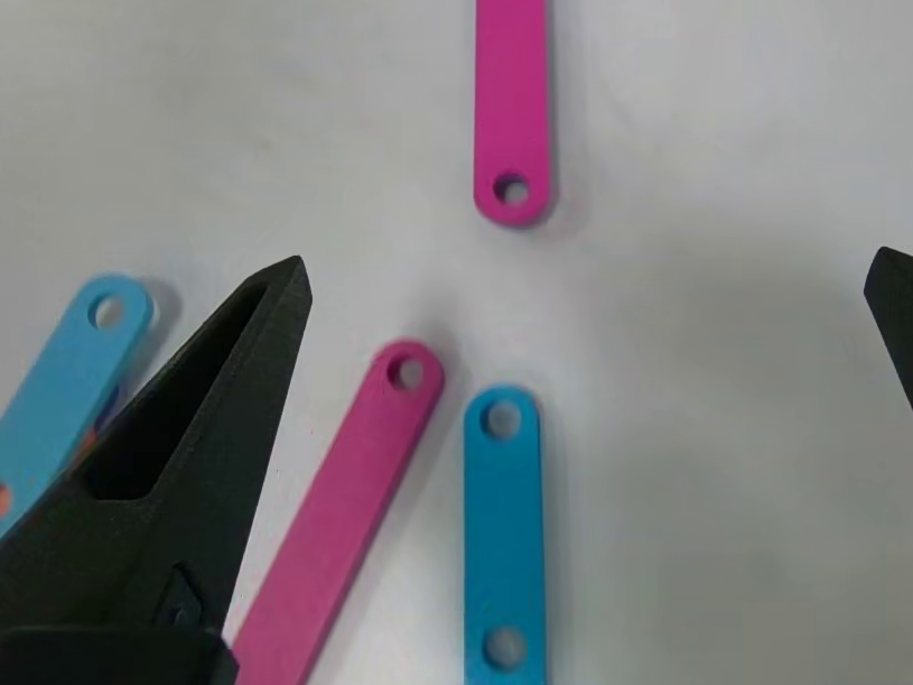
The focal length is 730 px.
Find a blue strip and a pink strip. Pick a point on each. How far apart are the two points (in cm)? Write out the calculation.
Blue strip: at (505, 605), depth ≈ 16.5 cm
Pink strip: at (385, 420), depth ≈ 17.7 cm
Gap in the image plane ≈ 5.0 cm
Depth gap = 17.7 − 16.5 = 1.2 cm
Distance = √(gap in the image plane² + depth gap²) = √(5.0² + 1.2²) = 5.1 cm
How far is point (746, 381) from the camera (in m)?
0.186
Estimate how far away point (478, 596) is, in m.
0.165
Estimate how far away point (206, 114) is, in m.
0.213
